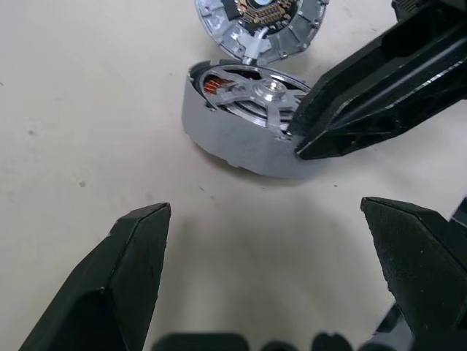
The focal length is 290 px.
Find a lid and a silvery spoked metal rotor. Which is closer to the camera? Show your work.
Lid: at (265, 32), depth ≈ 16.5 cm
Silvery spoked metal rotor: at (261, 95), depth ≈ 14.0 cm
Comparison: 14.0 < 16.5
Closer to the camera: silvery spoked metal rotor
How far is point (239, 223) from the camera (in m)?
0.143
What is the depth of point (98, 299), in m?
0.060
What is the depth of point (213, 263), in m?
0.130
